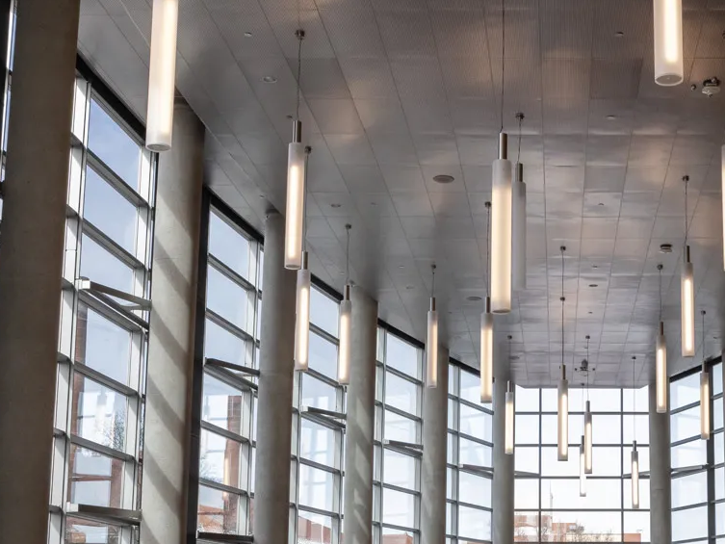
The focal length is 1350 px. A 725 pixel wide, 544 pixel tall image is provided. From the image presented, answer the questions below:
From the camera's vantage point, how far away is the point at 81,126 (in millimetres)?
15018

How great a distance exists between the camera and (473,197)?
18.0m

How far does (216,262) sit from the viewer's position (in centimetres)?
1939

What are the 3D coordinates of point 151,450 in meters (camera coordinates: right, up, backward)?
(-2.28, -1.97, -15.17)

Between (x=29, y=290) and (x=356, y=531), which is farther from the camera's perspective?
(x=356, y=531)

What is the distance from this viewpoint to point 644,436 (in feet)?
102

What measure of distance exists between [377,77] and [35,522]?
5.62m

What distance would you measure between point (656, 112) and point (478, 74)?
6.98 feet

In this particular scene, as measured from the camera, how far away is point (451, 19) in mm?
12446

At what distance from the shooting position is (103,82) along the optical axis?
1547 cm

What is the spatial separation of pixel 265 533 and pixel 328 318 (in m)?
6.68

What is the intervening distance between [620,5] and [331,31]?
2736 mm

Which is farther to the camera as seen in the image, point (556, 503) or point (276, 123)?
point (556, 503)

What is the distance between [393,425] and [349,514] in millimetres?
4099

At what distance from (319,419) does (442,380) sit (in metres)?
4.55

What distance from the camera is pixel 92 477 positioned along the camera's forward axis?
1477cm

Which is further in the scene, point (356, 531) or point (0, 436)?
point (356, 531)

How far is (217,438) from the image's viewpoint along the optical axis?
18966mm

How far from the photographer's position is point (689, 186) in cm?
1700

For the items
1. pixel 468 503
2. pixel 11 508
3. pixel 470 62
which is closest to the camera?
pixel 11 508

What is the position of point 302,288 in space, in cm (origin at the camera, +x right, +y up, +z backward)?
(-61, -18, -1449)

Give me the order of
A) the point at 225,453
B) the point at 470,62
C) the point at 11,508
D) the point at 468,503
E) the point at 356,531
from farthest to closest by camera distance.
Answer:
the point at 468,503, the point at 356,531, the point at 225,453, the point at 470,62, the point at 11,508

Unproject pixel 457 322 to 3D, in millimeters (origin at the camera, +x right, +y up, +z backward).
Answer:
(1857, -971, -26175)
